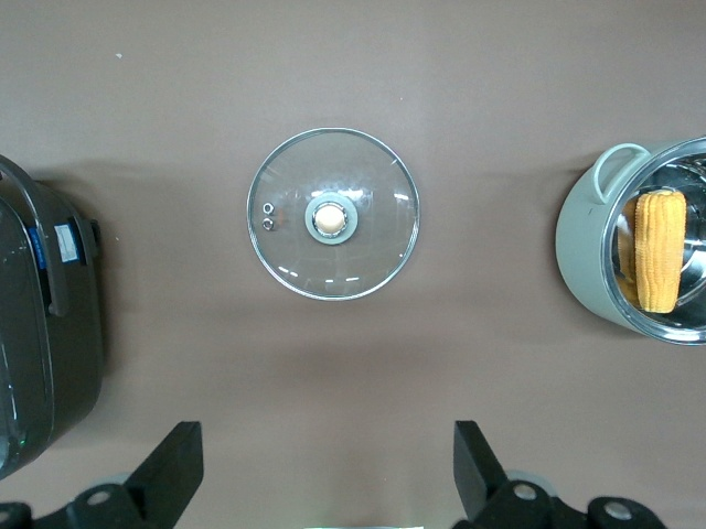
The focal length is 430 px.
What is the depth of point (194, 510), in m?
0.666
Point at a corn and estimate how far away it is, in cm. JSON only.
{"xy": [660, 209], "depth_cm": 48.9}
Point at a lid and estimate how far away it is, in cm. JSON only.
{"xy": [332, 201], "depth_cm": 56.9}
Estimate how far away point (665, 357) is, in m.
0.635
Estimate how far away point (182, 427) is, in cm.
14.3
